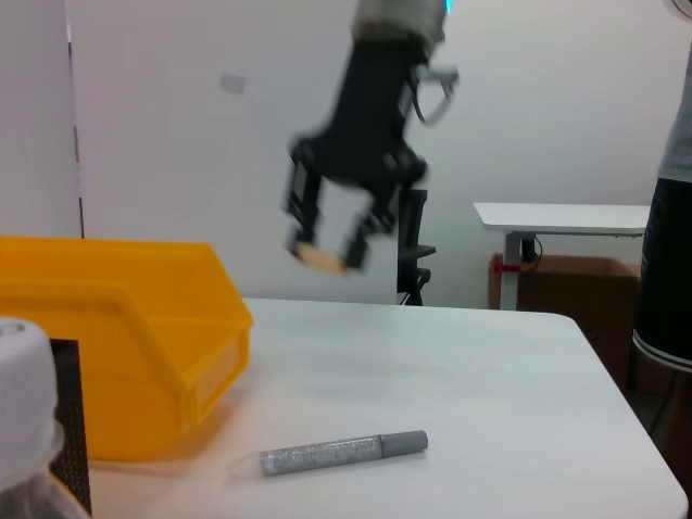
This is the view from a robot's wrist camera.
Estimate the distance between the camera and point (271, 489).
A. 255 millimeters
B. 604 millimeters
C. 392 millimeters
D. 930 millimeters
C
the art knife at pixel (340, 452) further than 200 millimeters from cam
A. No
B. Yes
B
the depth at the trash can at pixel (118, 336)?
A. 640 millimeters
B. 1052 millimeters
C. 389 millimeters
C
I'd like the distance from the camera to point (76, 359).
A. 313 millimeters
B. 677 millimeters
A
Checking: how far is point (60, 265) from my camera right now?
A. 2483 millimeters
B. 523 millimeters
C. 1140 millimeters
D. 240 millimeters
B
point (206, 480) or point (58, 219) nearer to camera
A. point (206, 480)
B. point (58, 219)
A
